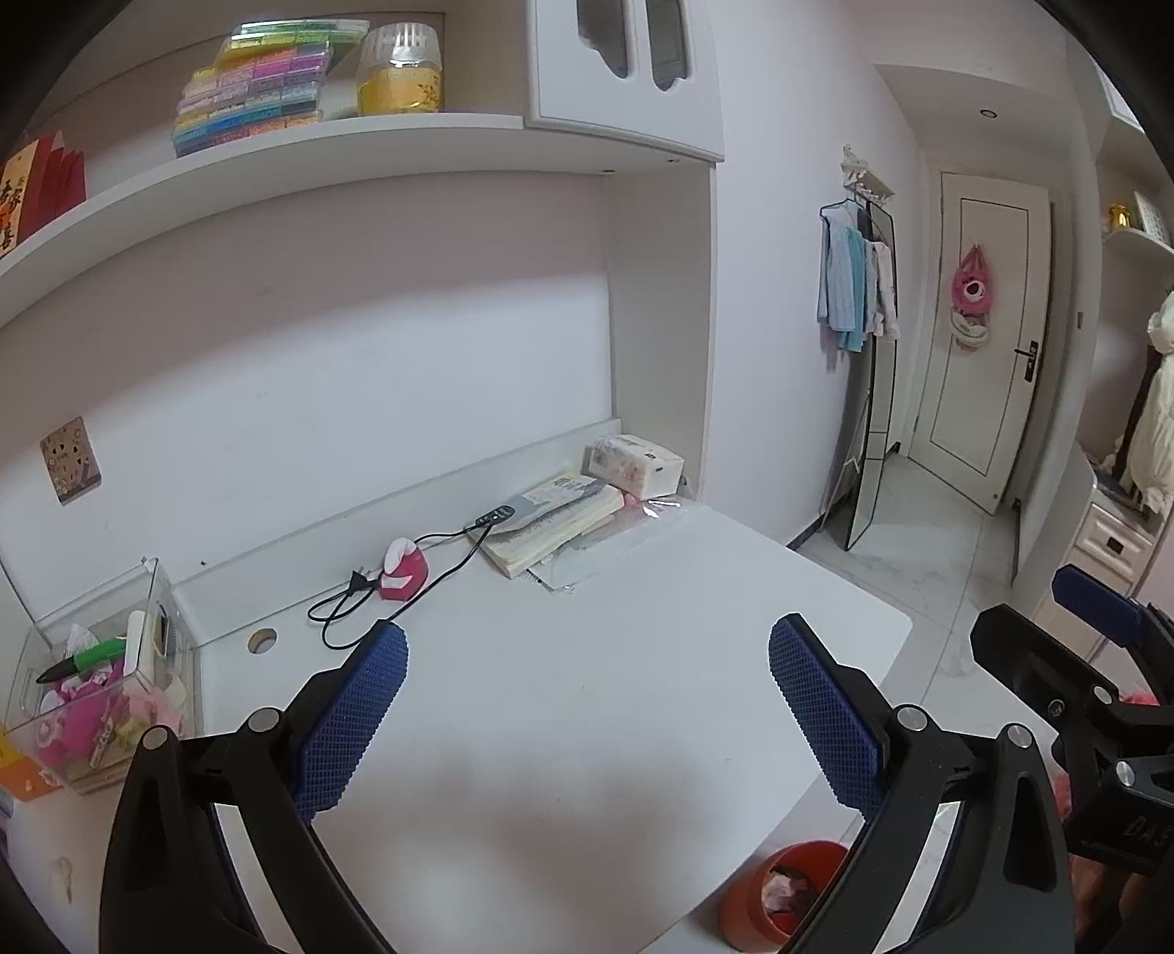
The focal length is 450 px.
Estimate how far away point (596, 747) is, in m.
0.38
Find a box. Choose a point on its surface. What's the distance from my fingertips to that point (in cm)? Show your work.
Where the fingertips would meet: pixel (582, 621), depth ≈ 13.1 cm
Box: pixel (629, 461), depth ≈ 68.1 cm
Forward = object depth - fingertip depth = 68.1 - 13.1 = 55.0 cm
Right of the fingertips ≈ 7.1 cm
Down from the fingertips ≈ -9.9 cm
Distance = √(forward² + right² + down²) = √(55.0² + 7.1² + (-9.9)²) = 56.3 cm
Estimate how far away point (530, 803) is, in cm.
32.6
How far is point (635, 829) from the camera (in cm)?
30.1
